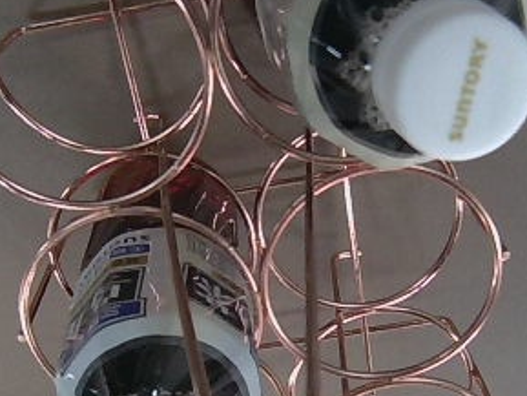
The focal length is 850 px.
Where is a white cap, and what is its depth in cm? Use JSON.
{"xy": [453, 70], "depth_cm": 17.3}
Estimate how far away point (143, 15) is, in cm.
36.6
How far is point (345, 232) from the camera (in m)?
0.43
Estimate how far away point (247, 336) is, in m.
0.28
